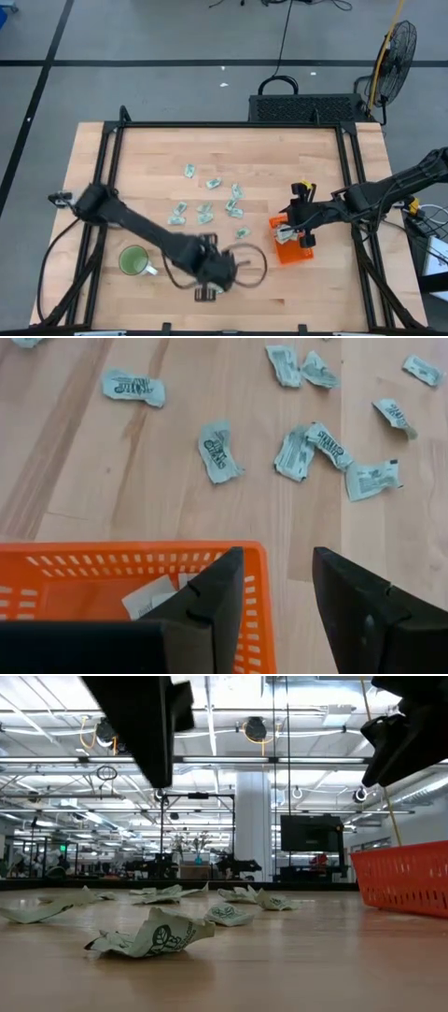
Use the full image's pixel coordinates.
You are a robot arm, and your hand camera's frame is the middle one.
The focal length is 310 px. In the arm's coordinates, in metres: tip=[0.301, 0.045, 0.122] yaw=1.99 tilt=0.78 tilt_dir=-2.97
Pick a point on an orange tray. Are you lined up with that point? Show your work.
Orange tray: at (114, 554)
Spot straight below the gripper: (221, 596)
Error right in the picture ≈ -0.071 m
Error up in the picture ≈ 0.016 m
Picture right, in the arm's axes = (cos(yaw), sin(yaw)) = (cos(1.99), sin(1.99)) = (-0.407, 0.913)
Picture up, in the arm's axes = (-sin(yaw), cos(yaw)) = (-0.913, -0.407)
Move = error right × picture right + error up × picture up = -0.071 × (-0.407, 0.913) + 0.016 × (-0.913, -0.407) = (0.014, -0.071) m
Goal = tip + move = (0.301, 0.045) + (0.014, -0.071) = (0.315, -0.026) m
Distance to move = √(0.014² + (-0.071)²) = 0.072 m
Lined up (within 0.02 m)? 0.072 ≥ 0.02, so no
